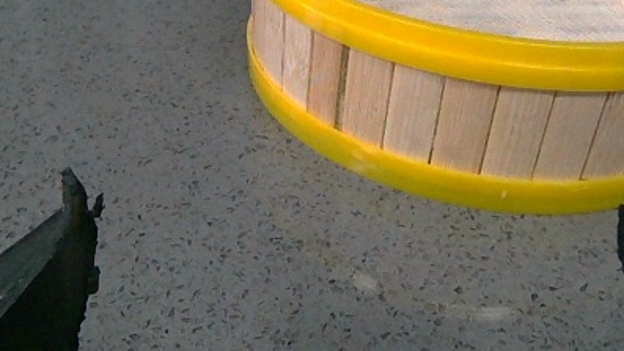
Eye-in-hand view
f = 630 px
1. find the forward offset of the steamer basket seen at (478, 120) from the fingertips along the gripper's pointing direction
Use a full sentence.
The approach depth from the fingertips to the steamer basket seen at (478, 120) is about 9.5 centimeters.
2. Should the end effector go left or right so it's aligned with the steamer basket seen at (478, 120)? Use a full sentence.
In this image, the steamer basket seen at (478, 120) sits on the gripper's right.
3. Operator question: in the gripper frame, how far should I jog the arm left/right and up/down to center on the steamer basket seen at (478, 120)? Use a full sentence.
The in-plane displacement from the gripper axis to the steamer basket seen at (478, 120) amounts to 5.1 centimeters right and 4.1 centimeters down.
